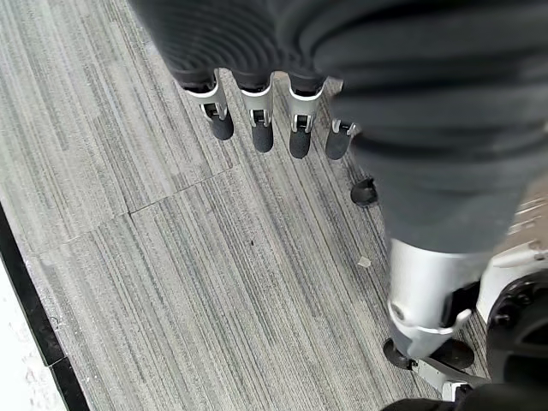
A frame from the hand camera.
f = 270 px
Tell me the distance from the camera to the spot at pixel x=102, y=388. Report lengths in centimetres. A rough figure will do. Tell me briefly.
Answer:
The camera is 69 centimeters from the spot at pixel x=102, y=388.
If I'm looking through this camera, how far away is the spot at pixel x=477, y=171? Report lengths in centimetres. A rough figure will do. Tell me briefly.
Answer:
6 centimeters, roughly.
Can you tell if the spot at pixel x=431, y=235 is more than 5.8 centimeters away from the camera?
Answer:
Yep
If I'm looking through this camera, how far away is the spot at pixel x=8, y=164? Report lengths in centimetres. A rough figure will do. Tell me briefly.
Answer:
Roughly 72 centimeters.
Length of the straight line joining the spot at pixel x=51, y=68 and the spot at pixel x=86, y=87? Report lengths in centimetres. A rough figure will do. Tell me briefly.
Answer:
roughly 12 centimeters
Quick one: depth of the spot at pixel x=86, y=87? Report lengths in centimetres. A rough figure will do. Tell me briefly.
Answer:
The depth is 68 centimeters.
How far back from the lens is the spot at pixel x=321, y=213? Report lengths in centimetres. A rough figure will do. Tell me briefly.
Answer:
Looks like 63 centimeters.
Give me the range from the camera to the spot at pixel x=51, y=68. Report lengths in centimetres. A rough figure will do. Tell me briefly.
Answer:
It's about 69 centimeters away.
